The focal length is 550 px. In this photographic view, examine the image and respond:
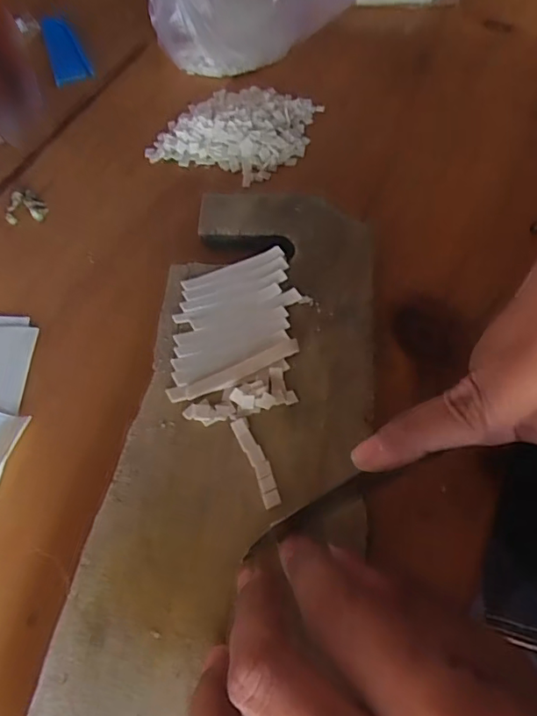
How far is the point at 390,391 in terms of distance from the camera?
0.242 metres

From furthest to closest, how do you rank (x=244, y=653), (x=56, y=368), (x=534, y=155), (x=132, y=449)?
(x=534, y=155)
(x=56, y=368)
(x=132, y=449)
(x=244, y=653)

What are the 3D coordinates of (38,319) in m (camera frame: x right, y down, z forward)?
(-0.114, -0.019, 0.273)

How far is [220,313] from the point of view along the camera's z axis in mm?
254

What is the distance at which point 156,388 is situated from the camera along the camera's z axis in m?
0.237

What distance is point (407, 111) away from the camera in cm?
35.2

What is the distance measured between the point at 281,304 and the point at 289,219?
55 millimetres

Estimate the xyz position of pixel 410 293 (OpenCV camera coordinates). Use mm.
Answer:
(69, -31, 269)

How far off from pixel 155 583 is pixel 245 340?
0.348 ft

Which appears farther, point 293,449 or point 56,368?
point 56,368

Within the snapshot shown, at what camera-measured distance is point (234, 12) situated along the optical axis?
33.5 cm

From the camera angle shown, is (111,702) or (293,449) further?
(293,449)

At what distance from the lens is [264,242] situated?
11.06 inches

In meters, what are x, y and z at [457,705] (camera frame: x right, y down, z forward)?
(0.042, 0.077, 0.123)

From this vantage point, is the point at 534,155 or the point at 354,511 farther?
the point at 534,155

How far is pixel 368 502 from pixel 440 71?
11.86 inches

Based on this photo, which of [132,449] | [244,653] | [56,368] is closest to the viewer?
[244,653]

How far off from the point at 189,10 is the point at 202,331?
224 millimetres

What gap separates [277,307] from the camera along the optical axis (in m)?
0.253

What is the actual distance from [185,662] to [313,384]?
11.3 cm

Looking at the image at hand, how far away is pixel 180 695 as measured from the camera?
0.175 metres

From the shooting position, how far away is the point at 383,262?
27.5 centimetres

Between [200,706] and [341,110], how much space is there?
1.084ft
